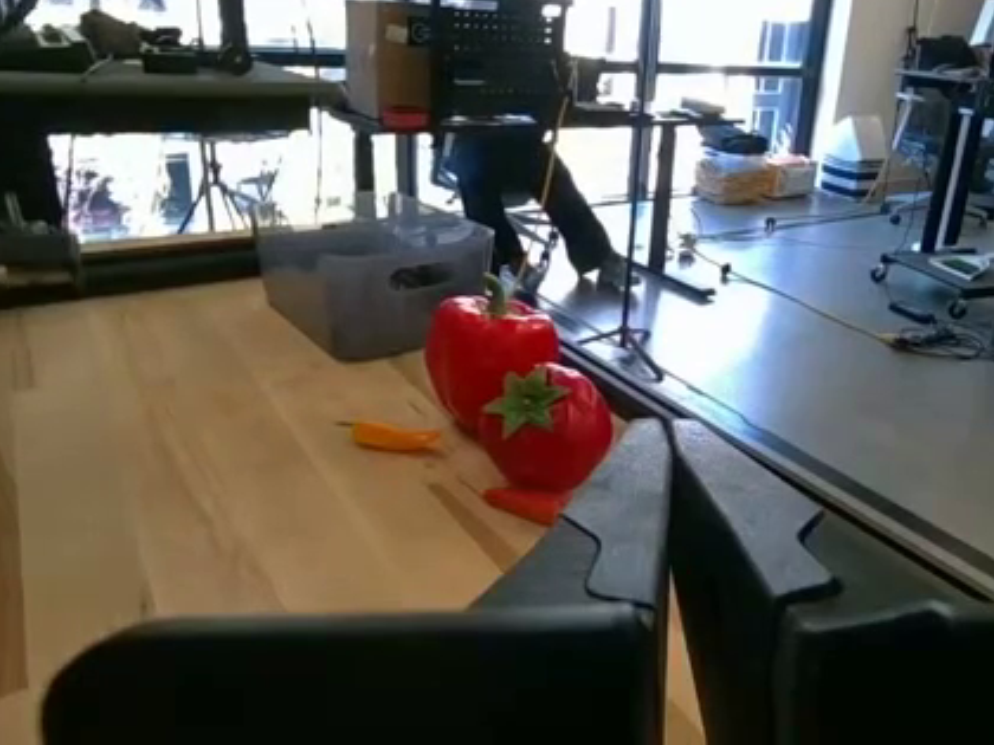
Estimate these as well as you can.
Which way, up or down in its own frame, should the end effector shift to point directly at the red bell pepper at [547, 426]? down
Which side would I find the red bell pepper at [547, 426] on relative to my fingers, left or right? left
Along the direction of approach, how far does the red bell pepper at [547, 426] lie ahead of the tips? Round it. 10 in
